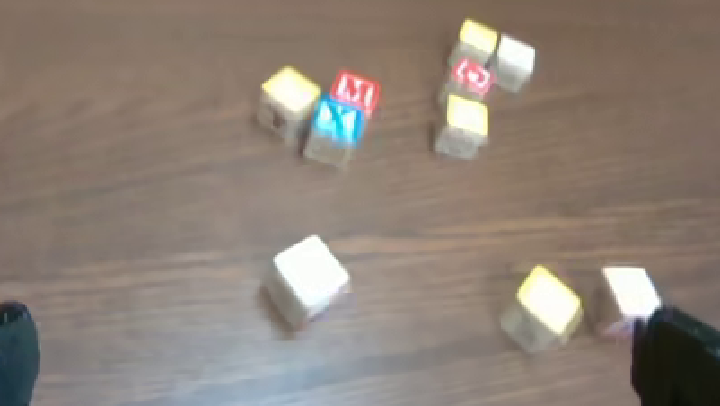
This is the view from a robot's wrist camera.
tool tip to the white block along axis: 16.2 cm.
